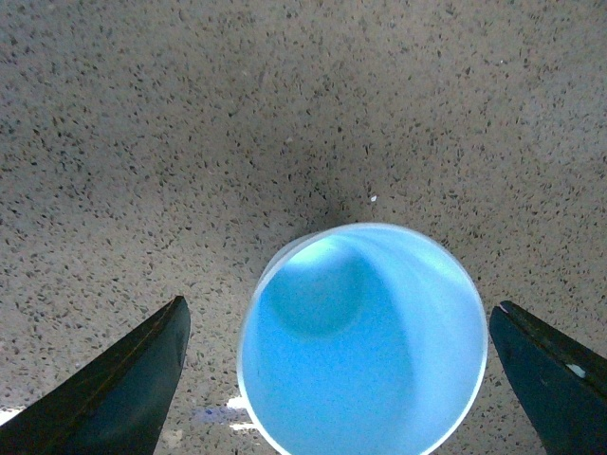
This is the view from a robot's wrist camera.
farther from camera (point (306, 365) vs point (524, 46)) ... Point (524, 46).
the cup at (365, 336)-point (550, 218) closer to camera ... The cup at (365, 336).
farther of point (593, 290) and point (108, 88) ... Point (593, 290).
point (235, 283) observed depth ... 0.19 metres.
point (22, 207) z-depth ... 0.17 metres.
